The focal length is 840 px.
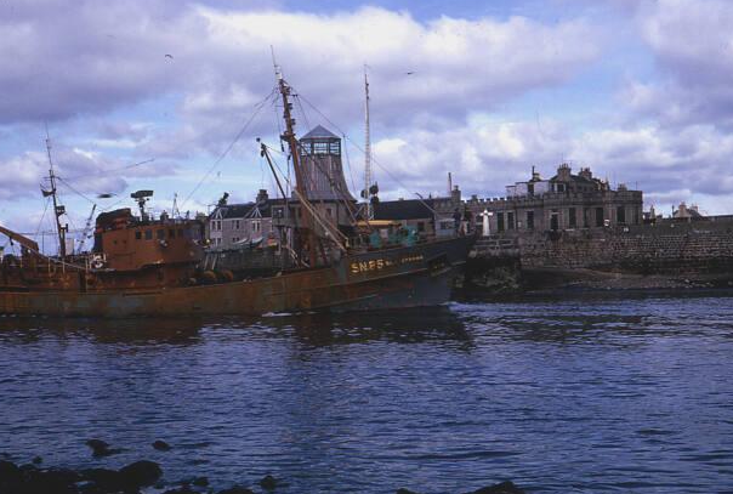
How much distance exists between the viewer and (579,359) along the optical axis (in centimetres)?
2963

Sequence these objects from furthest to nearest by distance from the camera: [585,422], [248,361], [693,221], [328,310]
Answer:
[693,221] > [328,310] > [248,361] > [585,422]

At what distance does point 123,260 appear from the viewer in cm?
5531

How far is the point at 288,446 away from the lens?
1810cm

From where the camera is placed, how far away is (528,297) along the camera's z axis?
222ft

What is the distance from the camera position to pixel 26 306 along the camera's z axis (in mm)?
58764

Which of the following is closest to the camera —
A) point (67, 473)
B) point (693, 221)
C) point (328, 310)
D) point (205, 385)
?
point (67, 473)

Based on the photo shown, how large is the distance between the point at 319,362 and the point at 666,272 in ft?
168

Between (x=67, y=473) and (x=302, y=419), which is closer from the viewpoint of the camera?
(x=67, y=473)

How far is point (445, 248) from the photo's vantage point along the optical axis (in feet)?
171

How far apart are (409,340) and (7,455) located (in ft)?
71.1

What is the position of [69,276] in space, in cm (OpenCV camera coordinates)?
(-2005, 196, 5806)

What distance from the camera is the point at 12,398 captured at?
983 inches

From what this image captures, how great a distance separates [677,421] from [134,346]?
26.5 m

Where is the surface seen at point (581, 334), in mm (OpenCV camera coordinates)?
(9750, 3960, 37733)

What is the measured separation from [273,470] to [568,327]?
27592mm

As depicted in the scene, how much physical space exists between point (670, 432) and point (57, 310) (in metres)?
48.2

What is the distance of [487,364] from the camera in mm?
29184

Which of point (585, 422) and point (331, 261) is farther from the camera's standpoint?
point (331, 261)

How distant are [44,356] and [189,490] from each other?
24.1 meters

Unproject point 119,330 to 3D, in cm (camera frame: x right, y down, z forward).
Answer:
(-1372, 465, 4767)

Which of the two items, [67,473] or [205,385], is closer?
[67,473]

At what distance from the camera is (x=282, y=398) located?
933 inches
